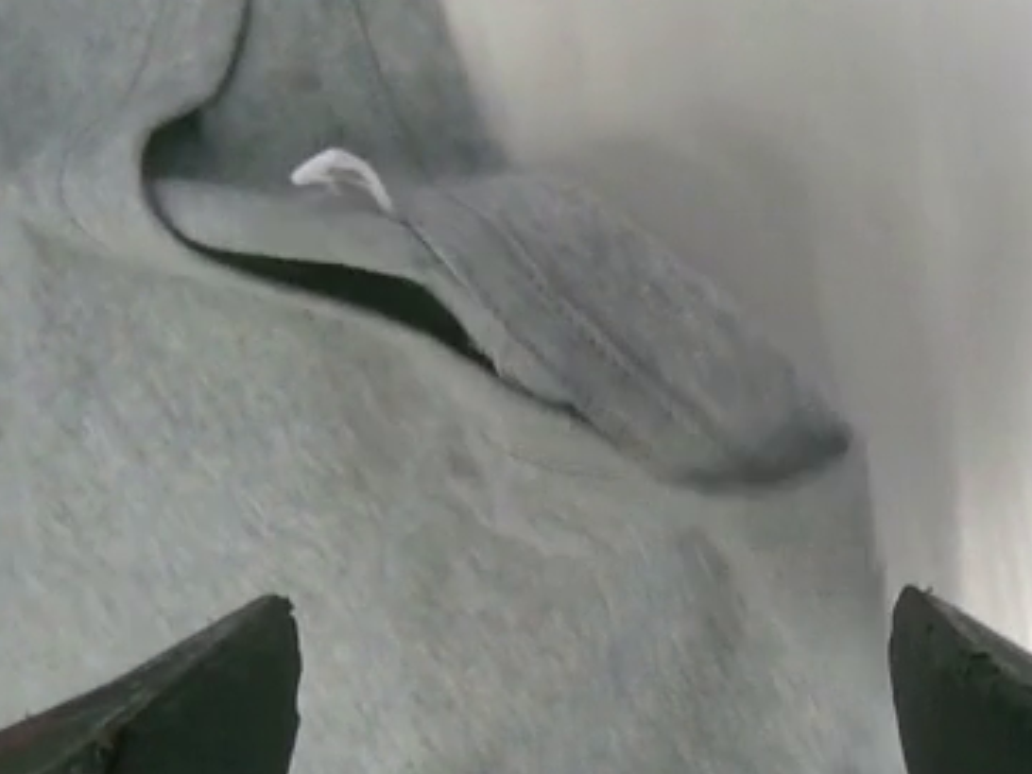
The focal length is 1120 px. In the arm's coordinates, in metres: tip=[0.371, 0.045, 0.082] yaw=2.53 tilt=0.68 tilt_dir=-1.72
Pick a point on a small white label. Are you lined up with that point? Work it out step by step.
Small white label: pixel (338, 174)
Going straight down, the gripper lands at: (697, 511)
Offset right in the image: about -0.073 m
Offset up in the image: about 0.056 m
Image right, in the arm's axes = (cos(yaw), sin(yaw)) = (cos(2.53), sin(2.53)) = (-0.819, 0.574)
Image up, in the arm's axes = (-sin(yaw), cos(yaw)) = (-0.574, -0.819)
Move = offset right * image right + offset up * image up = -0.073 * (-0.819, 0.574) + 0.056 * (-0.574, -0.819) = (0.028, -0.088) m
Target = tip + move = (0.371, 0.045) + (0.028, -0.088) = (0.399, -0.043) m
Distance to move = sqrt(0.028^2 + (-0.088)^2) = 0.092 m
Lined up (within 0.02 m)? 0.092 >= 0.02, so no
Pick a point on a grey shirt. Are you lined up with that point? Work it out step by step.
Grey shirt: pixel (429, 599)
Going straight down, the gripper lands at: (697, 511)
Offset right in the image: about -0.064 m
Offset up in the image: about -0.033 m
Image right, in the arm's axes = (cos(yaw), sin(yaw)) = (cos(2.53), sin(2.53)) = (-0.819, 0.574)
Image up, in the arm's axes = (-sin(yaw), cos(yaw)) = (-0.574, -0.819)
Move = offset right * image right + offset up * image up = -0.064 * (-0.819, 0.574) + (-0.033) * (-0.574, -0.819) = (0.071, -0.010) m
Target = tip + move = (0.371, 0.045) + (0.071, -0.010) = (0.442, 0.035) m
Distance to move = sqrt(0.071^2 + (-0.010)^2) = 0.072 m
Lined up (within 0.02 m)? 0.072 >= 0.02, so no
